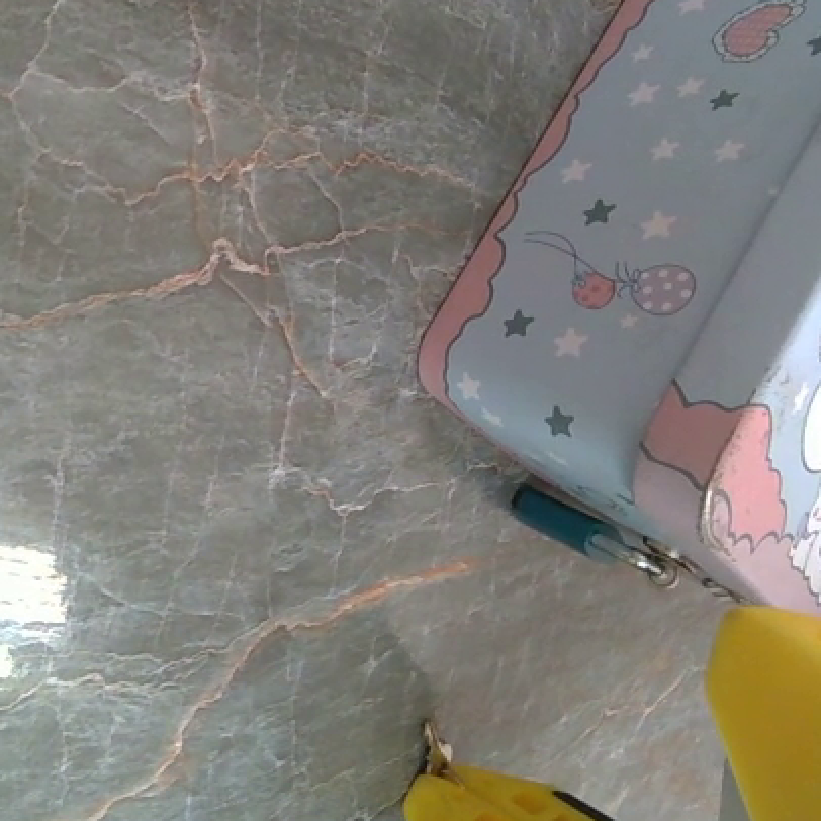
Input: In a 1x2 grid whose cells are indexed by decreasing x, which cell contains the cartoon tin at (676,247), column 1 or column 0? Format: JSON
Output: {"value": "column 0"}
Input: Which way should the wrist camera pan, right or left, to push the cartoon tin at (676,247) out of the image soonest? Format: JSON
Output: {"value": "left"}
